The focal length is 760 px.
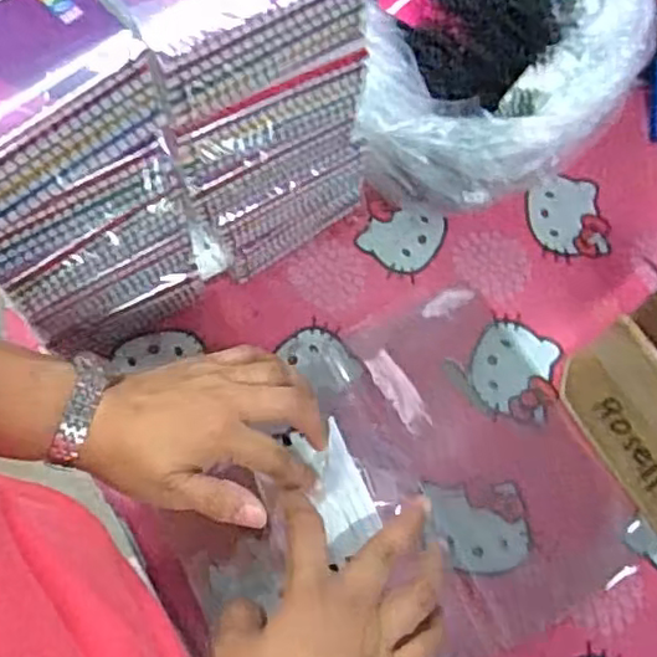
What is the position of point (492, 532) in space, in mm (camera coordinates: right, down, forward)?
(124, 154, 582)

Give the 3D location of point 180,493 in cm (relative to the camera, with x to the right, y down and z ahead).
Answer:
(-7.9, 8.8, 40.2)

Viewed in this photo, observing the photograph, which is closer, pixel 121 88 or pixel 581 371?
pixel 121 88

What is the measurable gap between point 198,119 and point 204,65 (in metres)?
0.04

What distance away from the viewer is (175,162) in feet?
1.51

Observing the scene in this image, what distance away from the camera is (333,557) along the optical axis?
0.45 metres

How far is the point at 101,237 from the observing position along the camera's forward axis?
0.49 meters

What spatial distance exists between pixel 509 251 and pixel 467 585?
0.28m

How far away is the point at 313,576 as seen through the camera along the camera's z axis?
39.5cm

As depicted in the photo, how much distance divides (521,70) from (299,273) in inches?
9.50

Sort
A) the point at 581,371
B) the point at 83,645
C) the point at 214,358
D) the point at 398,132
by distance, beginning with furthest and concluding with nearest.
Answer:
the point at 581,371, the point at 398,132, the point at 214,358, the point at 83,645

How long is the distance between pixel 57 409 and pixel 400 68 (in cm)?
35.9

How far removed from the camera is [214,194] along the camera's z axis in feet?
1.68

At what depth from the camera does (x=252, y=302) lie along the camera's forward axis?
0.64 m

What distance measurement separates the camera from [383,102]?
1.866 feet

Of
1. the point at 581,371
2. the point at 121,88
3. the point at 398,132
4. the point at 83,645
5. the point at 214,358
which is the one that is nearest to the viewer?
the point at 83,645

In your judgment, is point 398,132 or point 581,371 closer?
point 398,132

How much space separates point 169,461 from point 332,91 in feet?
0.81

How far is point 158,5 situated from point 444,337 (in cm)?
33.4

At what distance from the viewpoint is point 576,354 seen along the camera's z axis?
62.4cm

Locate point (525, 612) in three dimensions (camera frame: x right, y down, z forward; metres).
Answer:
(0.143, 0.206, 0.560)

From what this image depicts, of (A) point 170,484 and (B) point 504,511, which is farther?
(B) point 504,511

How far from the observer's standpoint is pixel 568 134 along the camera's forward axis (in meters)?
0.57
